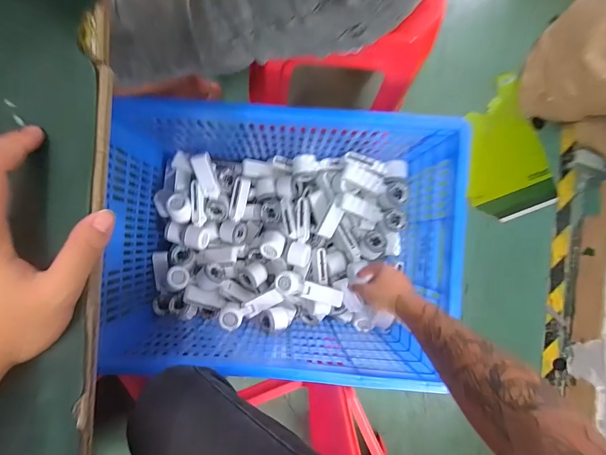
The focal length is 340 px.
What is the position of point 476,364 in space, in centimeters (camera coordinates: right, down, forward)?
(19.4, 15.4, 38.0)

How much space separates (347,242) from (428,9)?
48.2 centimetres

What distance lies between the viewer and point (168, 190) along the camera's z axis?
2.790ft

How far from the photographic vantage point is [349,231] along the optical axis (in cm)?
83.8

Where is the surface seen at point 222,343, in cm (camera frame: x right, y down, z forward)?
(-16.9, 24.2, 68.9)

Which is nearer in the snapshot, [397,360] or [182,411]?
[182,411]

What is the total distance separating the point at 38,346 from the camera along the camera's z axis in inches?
8.48

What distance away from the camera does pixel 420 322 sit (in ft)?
1.538

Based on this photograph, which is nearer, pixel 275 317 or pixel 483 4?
pixel 275 317

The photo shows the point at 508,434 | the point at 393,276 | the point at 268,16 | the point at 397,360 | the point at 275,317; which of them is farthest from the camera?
the point at 275,317

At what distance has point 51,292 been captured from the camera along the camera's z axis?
21.1 cm

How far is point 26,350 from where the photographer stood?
0.209 meters

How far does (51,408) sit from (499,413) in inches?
15.71

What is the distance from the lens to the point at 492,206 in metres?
0.985

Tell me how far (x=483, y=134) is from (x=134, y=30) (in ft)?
2.866

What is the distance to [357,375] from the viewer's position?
57.0 cm

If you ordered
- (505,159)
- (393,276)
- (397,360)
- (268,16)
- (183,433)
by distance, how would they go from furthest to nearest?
1. (505,159)
2. (397,360)
3. (393,276)
4. (268,16)
5. (183,433)

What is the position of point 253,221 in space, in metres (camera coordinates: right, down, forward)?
(-0.131, -0.015, 0.887)

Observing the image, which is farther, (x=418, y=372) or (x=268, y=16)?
(x=418, y=372)

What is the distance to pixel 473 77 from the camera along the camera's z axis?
99.5cm

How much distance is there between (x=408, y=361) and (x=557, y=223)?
0.681m

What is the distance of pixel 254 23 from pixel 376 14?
0.155 m

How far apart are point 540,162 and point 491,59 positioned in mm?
322
